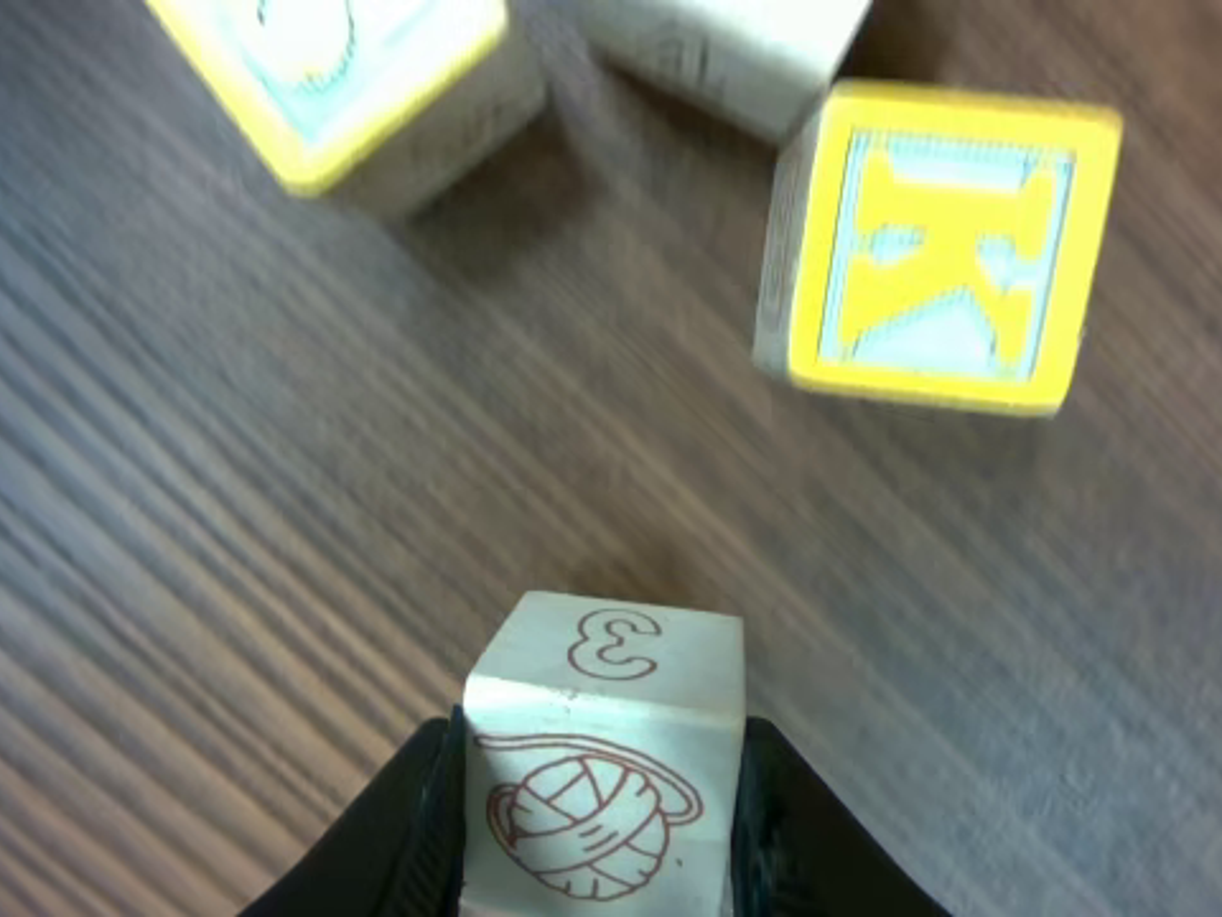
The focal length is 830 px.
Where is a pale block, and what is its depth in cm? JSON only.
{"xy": [604, 686], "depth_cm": 8.7}
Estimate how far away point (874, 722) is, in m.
0.12
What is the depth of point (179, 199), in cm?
11.8
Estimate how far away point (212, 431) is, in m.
0.12
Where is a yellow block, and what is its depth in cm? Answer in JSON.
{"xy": [945, 187], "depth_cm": 8.2}
